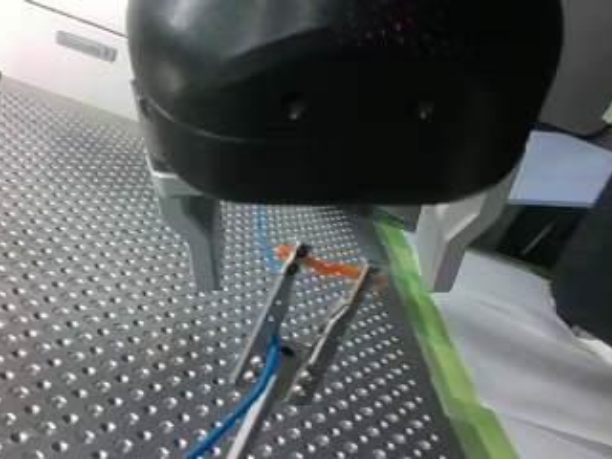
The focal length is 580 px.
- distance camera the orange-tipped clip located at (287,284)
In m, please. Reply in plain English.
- The orange-tipped clip located at (287,284) has a depth from the camera of 0.193 m.
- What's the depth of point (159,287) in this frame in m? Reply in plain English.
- Point (159,287) is at a depth of 0.448 m.
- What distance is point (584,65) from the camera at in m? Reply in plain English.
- The distance between the camera and point (584,65) comes out to 1.255 m.
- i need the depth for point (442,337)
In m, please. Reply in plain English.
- By my estimate, point (442,337) is 0.565 m from the camera.
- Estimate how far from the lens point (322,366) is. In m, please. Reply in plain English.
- The depth of point (322,366) is 0.211 m.
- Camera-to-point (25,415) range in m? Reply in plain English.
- The camera sees point (25,415) at a depth of 0.291 m.
